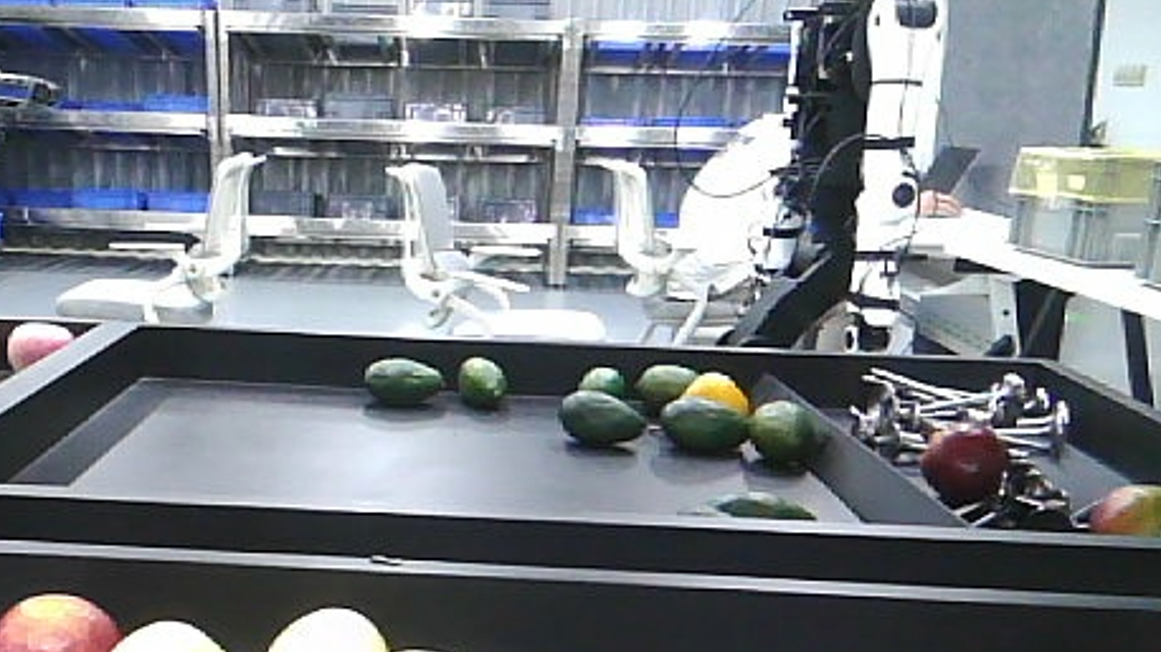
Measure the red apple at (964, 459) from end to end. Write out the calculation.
True span ≈ 7.5 cm
Edges: (964, 427), (964, 503)
Span in the image = 503 - 427 = 76 px
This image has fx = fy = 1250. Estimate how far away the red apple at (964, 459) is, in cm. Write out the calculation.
Distance from the camera = focal length * true span / span in the image = 1250 * 7.5 / 76 = 123.4 cm
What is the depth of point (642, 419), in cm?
138.5
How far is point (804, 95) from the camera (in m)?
2.46
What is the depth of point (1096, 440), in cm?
139.8
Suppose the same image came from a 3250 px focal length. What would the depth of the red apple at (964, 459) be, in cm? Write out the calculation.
Distance from the camera = focal length * true span / span in the image = 3250 * 7.5 / 76 = 320.7 cm
